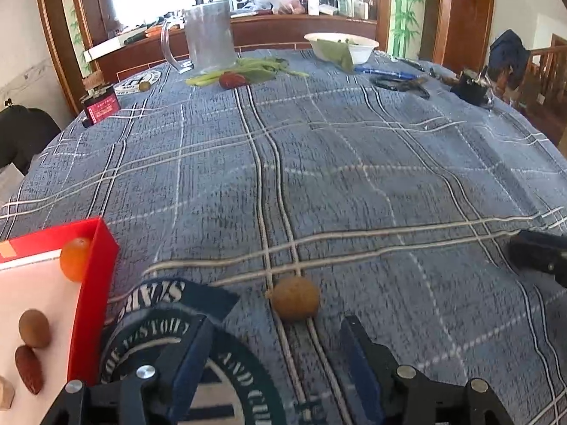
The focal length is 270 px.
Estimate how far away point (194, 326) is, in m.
0.099
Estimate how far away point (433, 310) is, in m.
0.123
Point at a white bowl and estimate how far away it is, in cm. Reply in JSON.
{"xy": [362, 53], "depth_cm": 36.9}
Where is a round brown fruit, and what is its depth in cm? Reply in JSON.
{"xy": [295, 298], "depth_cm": 11.9}
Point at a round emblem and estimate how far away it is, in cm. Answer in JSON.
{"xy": [210, 412], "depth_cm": 10.0}
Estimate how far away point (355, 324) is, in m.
0.105
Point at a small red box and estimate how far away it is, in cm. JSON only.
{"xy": [101, 107], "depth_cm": 28.9}
